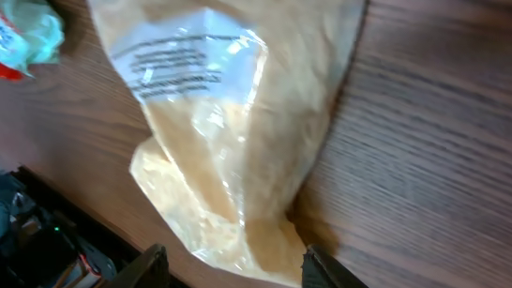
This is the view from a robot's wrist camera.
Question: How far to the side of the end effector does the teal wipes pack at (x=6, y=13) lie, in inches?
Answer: 5.7 in left

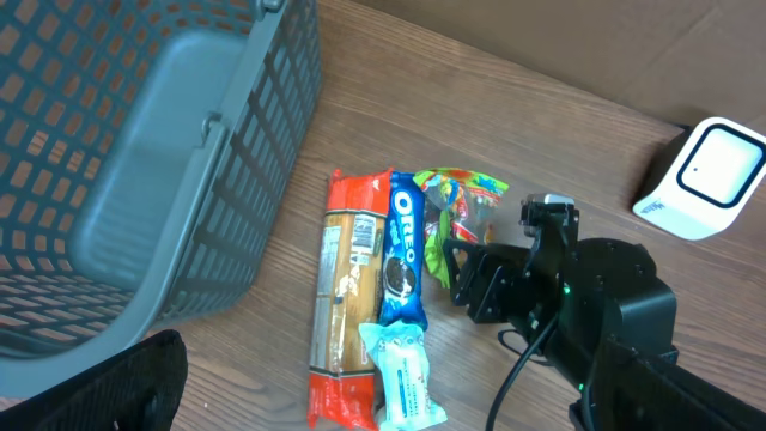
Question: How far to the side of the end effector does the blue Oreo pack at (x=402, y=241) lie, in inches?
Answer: 0.9 in right

